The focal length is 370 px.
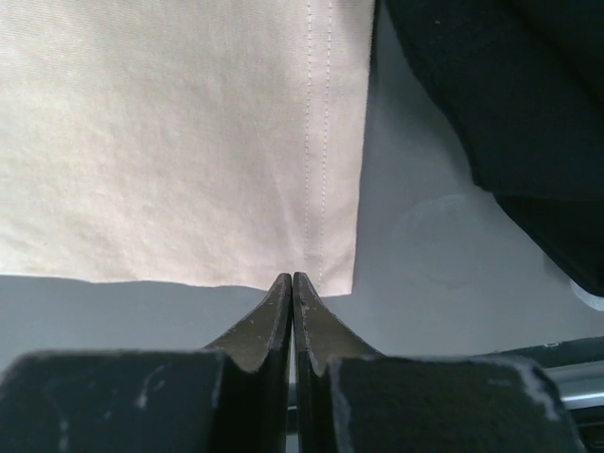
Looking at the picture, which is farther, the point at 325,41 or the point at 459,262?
the point at 459,262

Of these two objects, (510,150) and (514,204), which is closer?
(510,150)

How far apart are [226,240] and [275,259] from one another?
23mm

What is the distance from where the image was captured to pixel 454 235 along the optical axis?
0.159m

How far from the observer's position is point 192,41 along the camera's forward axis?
0.425 feet

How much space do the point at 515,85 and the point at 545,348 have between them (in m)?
0.159

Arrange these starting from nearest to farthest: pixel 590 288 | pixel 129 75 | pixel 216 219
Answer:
pixel 590 288 → pixel 129 75 → pixel 216 219

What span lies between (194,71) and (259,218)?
0.062 m

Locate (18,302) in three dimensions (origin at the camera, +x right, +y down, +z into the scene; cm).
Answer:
(-14.5, 3.7, 18.7)

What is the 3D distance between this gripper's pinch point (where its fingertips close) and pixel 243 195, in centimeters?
4.0

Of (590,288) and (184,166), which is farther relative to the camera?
(184,166)

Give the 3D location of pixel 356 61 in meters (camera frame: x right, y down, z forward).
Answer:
(0.019, -0.059, 0.130)

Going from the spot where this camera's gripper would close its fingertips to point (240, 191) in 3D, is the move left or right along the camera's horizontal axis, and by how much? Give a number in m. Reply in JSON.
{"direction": "left", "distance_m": 0.022}

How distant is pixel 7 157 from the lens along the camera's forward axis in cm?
15.2

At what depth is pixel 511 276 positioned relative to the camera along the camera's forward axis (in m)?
0.167

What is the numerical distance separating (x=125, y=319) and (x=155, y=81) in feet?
0.392

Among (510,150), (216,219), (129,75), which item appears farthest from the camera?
(216,219)

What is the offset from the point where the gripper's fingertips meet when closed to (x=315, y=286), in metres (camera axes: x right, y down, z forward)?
(0.010, 0.006, 0.024)

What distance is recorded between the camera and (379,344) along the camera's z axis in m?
0.189

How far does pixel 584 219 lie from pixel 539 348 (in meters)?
0.106

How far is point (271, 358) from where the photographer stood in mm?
69

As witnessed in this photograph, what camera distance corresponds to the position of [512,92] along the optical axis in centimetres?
8.6

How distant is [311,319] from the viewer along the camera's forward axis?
0.094 metres

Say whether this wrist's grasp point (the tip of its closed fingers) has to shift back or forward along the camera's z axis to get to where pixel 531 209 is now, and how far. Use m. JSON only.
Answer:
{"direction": "back", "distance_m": 0.032}

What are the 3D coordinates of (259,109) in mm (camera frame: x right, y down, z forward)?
(-16, -45, 139)

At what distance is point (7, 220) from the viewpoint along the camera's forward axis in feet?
0.543
